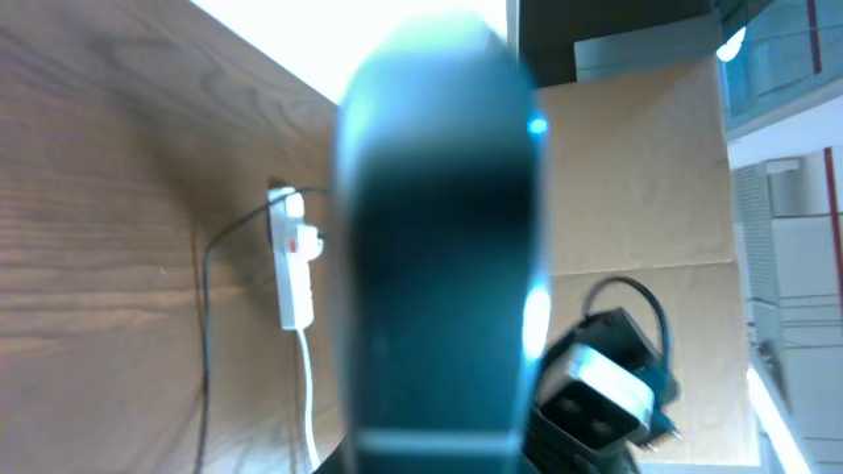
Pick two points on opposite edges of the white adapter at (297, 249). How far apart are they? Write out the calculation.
Real span: about 20.6 cm
Opposite edges: (291, 188), (306, 325)
Span in pixels = sqrt((306 - 291)^2 + (325 - 188)^2) = 138 px
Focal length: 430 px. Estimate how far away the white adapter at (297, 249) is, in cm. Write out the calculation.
Depth = focal length * real span / span in pixels = 430 * 20.6 / 138 = 64.2 cm
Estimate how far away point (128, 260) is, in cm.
38.1
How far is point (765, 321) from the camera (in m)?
3.058
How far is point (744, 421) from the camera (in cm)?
85.0
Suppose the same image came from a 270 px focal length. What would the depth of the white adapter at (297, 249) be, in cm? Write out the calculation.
Depth = focal length * real span / span in pixels = 270 * 20.6 / 138 = 40.3 cm
